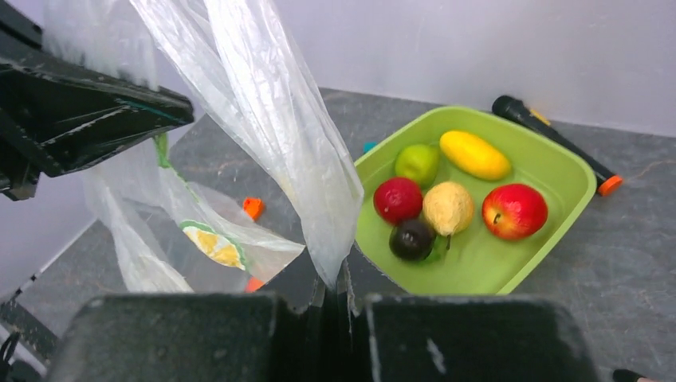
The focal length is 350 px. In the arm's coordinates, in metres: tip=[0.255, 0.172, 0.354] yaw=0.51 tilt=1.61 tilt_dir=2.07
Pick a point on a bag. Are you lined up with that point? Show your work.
Bag: pixel (233, 55)
Where the gripper would land if it went straight down: (333, 231)
Error right in the image: about -0.011 m
Error up in the image: about 0.004 m
Image right, in the arm's axes = (cos(yaw), sin(yaw)) = (cos(0.51), sin(0.51)) = (0.873, 0.488)
Image up, in the arm's axes = (-sin(yaw), cos(yaw)) = (-0.488, 0.873)
Move = error right * image right + error up * image up = -0.011 * (0.873, 0.488) + 0.004 * (-0.488, 0.873) = (-0.012, -0.002) m
Goal = tip + move = (0.255, 0.172) + (-0.012, -0.002) = (0.243, 0.170) m
Length of the move = sqrt((-0.012)^2 + (-0.002)^2) = 0.012 m
Lined up (within 0.02 m)? 0.012 < 0.02, so yes
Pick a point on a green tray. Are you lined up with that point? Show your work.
Green tray: pixel (486, 264)
Where the gripper would land if it went straight down: (333, 231)
Error right in the image: about 0.145 m
Error up in the image: about 0.153 m, ignoring height (the point only appears below the landing spot because of the viewpoint)
Image right, in the arm's axes = (cos(yaw), sin(yaw)) = (cos(0.51), sin(0.51)) = (0.873, 0.488)
Image up, in the arm's axes = (-sin(yaw), cos(yaw)) = (-0.488, 0.873)
Move = error right * image right + error up * image up = 0.145 * (0.873, 0.488) + 0.153 * (-0.488, 0.873) = (0.052, 0.204) m
Goal = tip + move = (0.255, 0.172) + (0.052, 0.204) = (0.307, 0.376) m
Length of the move = sqrt(0.052^2 + 0.204^2) = 0.211 m
Lined up (within 0.02 m)? 0.211 >= 0.02, so no
